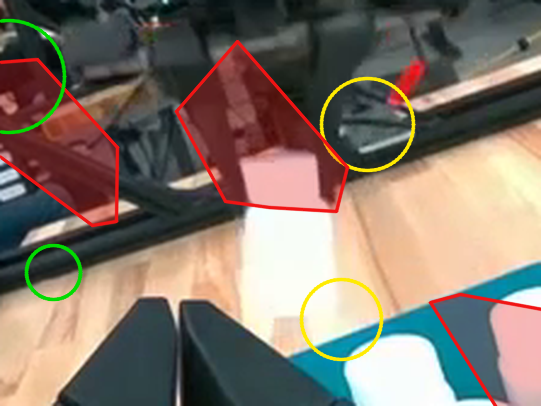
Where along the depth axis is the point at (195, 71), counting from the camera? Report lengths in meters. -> 0.362 meters.
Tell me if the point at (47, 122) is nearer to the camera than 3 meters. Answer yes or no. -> Yes.
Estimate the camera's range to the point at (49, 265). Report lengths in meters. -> 0.769 meters.
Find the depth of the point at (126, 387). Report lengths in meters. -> 0.075 meters.
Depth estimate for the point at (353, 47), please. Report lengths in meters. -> 0.365 meters.
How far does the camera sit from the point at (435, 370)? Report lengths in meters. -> 0.326 meters.
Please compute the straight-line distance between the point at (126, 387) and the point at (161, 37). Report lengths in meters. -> 0.299 meters.
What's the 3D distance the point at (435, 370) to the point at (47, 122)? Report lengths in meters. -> 1.582 meters.
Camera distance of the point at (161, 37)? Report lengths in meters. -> 0.357 meters.
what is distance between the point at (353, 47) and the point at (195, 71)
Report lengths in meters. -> 0.071 meters.
